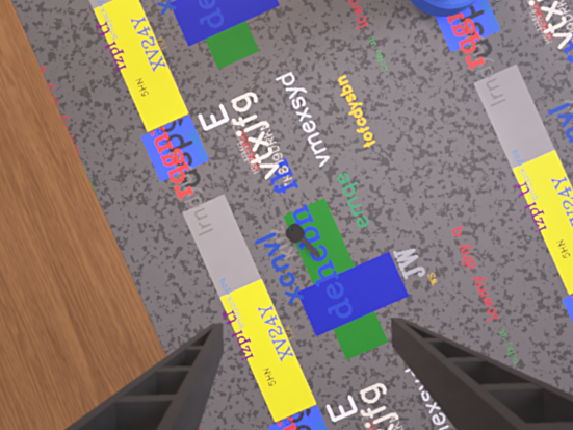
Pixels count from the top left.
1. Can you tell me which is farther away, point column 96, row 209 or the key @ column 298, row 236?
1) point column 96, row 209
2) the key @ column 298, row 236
1
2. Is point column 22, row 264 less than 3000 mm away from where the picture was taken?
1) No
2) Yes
2
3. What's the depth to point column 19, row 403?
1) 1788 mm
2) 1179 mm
2
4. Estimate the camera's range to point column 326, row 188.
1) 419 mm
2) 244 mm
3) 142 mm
1
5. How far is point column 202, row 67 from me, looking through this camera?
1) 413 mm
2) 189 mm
1
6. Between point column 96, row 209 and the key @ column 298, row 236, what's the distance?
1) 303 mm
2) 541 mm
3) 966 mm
3
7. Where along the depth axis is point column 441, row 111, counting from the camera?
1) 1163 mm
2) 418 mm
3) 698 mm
2
